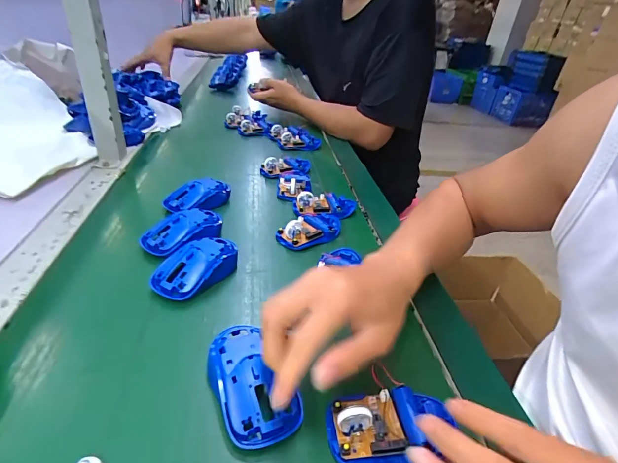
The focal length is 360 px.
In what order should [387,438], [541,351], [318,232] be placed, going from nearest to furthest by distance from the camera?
[387,438] → [541,351] → [318,232]

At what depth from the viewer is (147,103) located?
804mm

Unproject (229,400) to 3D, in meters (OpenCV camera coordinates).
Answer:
(-0.060, 0.126, 0.265)

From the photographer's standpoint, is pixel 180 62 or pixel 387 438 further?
pixel 180 62

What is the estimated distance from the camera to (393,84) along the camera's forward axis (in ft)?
2.52

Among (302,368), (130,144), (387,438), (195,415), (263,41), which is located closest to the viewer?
(302,368)

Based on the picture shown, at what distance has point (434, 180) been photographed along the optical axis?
7.660 ft

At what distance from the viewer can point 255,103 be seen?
0.94m

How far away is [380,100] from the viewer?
763 mm

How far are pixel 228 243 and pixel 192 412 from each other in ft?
0.62

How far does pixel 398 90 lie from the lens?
77.9 centimetres

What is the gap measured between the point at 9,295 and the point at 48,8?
0.58m

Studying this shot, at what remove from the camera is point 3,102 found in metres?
0.64

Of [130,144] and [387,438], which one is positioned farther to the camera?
[130,144]

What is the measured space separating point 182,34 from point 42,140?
1.402 feet

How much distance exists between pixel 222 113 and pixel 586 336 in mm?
955

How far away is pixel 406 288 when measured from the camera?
303 mm

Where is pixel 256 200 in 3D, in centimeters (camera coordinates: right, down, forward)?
(-8.3, -4.9, 56.3)

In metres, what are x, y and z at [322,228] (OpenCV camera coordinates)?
(0.018, -0.004, 0.486)

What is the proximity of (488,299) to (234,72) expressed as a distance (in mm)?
1107

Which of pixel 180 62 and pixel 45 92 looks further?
pixel 180 62

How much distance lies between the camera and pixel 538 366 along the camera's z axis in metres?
0.35

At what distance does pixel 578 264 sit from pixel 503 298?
905 millimetres
